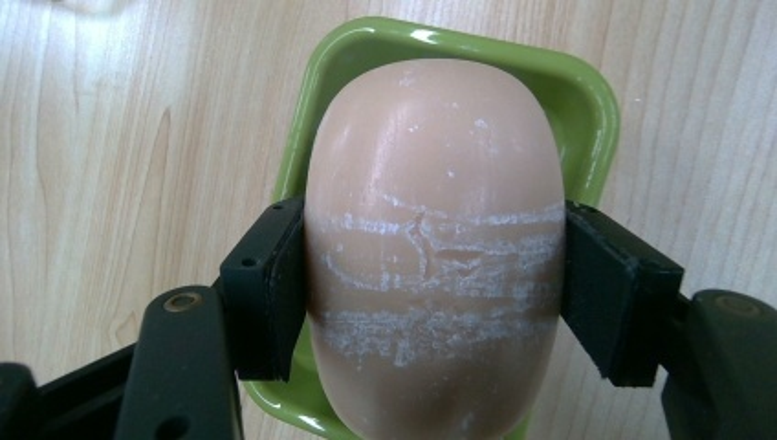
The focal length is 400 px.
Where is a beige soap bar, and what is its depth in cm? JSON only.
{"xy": [435, 197], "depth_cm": 6.5}
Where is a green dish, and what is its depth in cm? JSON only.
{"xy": [372, 41], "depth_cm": 11.3}
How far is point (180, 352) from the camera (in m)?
0.06
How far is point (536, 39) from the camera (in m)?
0.14
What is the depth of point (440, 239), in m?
0.07
